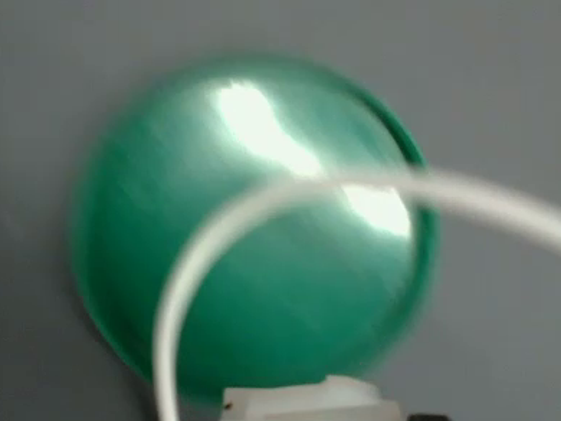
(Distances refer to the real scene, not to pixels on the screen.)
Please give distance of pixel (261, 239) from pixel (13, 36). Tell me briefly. It comes to 76 millimetres.
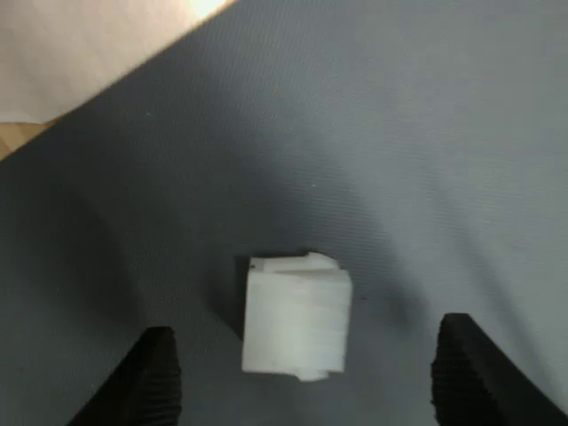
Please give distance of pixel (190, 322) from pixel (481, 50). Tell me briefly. It comes to 94 millimetres.
